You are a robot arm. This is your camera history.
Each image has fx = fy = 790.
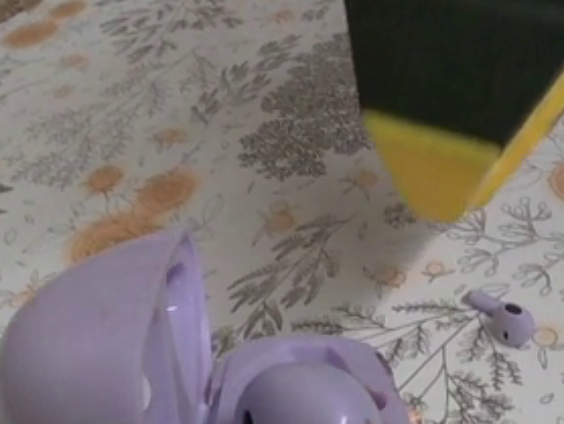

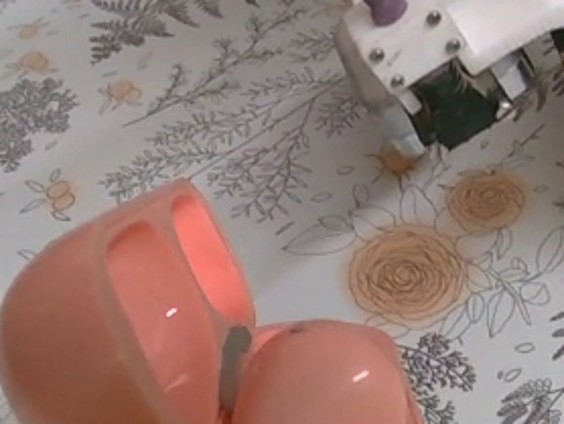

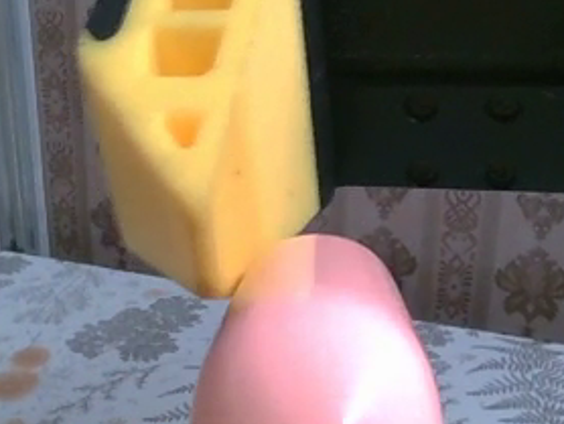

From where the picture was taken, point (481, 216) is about 698 millimetres away.
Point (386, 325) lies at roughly 64 millimetres from the camera.
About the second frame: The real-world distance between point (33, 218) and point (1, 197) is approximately 22 millimetres.
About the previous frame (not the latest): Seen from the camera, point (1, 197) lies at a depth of 326 millimetres.
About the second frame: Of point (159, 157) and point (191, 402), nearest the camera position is point (191, 402).
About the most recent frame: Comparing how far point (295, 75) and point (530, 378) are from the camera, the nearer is point (295, 75).
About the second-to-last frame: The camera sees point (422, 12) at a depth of 161 millimetres.
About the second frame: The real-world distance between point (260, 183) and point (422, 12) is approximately 152 millimetres.
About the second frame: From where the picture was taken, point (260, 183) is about 305 millimetres away.
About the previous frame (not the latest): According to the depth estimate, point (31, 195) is 324 millimetres from the camera.
